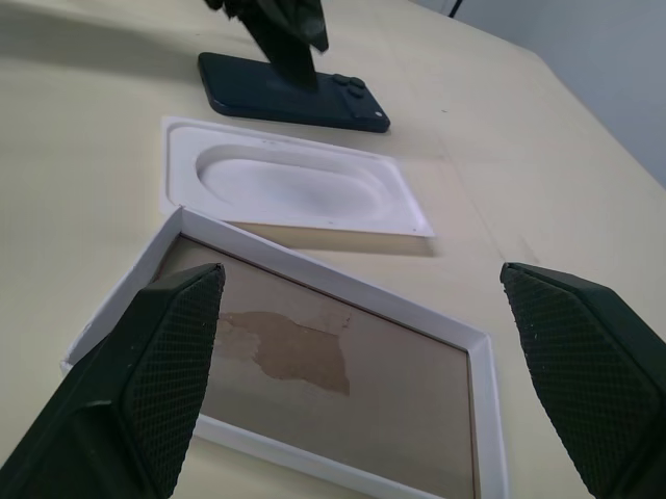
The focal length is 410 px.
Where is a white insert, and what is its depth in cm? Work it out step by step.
Pixel: (234, 174)
Opposite edges: (164, 164), (414, 199)
Size in the image = √((414 − 164)² + (199 − 164)²) = 252 px
True size ≈ 18.1 cm
Depth = focal length × true size ÷ size in the image = 410 × 18.1 ÷ 252 = 29.4 cm
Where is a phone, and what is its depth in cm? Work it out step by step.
Pixel: (336, 108)
Opposite edges: (203, 81), (383, 111)
Size in the image = √((383 − 203)² + (111 − 81)²) = 182 px
True size ≈ 16.1 cm
Depth = focal length × true size ÷ size in the image = 410 × 16.1 ÷ 182 = 36.3 cm
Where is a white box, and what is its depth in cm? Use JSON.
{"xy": [195, 226], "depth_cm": 21.6}
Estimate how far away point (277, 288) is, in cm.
21.7
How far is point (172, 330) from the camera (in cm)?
7.1
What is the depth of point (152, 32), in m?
0.36
